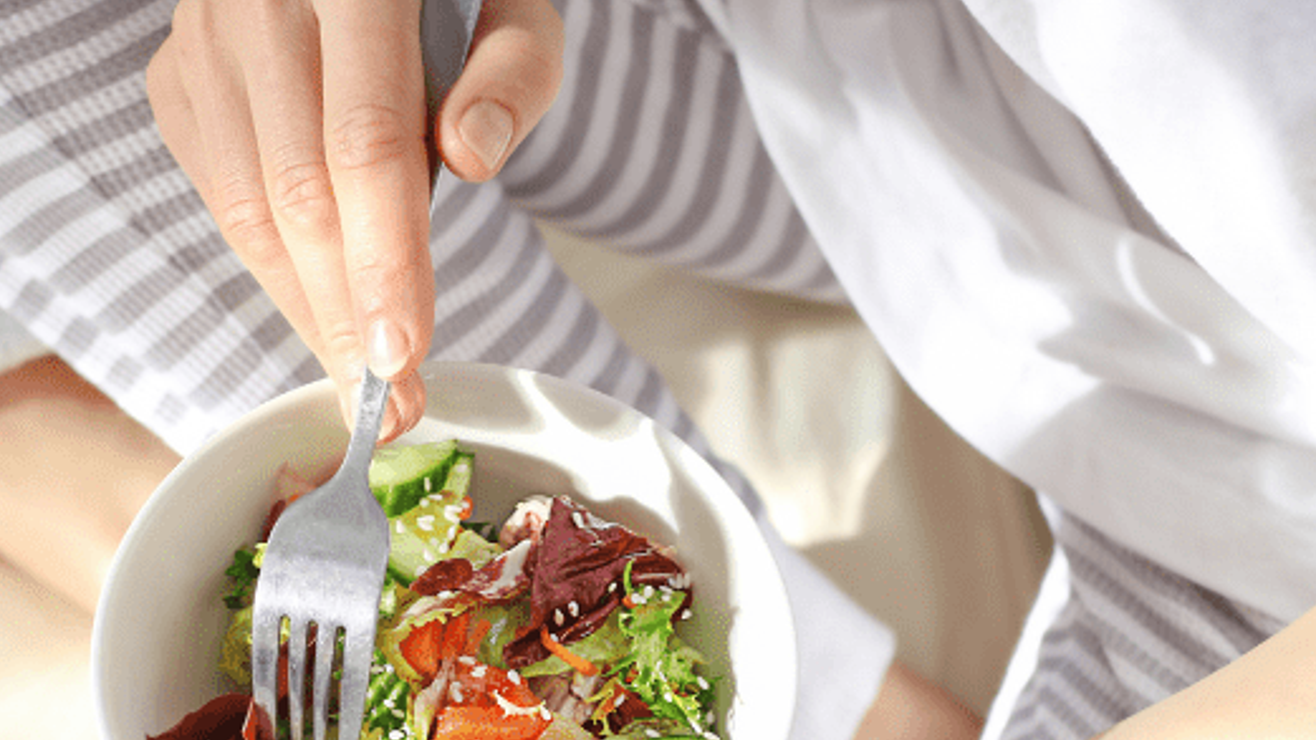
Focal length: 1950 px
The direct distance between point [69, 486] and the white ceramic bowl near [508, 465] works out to 0.25 m.
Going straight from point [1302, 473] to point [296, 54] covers 0.27 m.
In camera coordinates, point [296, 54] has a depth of 0.43 m.
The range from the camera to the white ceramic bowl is 0.45 m.
